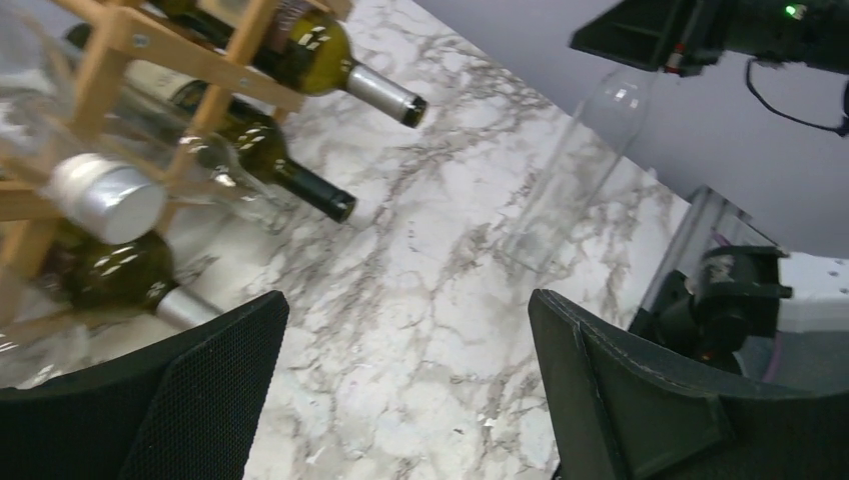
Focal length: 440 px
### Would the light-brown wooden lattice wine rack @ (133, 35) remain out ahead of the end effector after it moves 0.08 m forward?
yes

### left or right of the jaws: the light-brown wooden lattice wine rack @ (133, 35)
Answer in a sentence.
From the hand's current position, the light-brown wooden lattice wine rack @ (133, 35) is to the left.

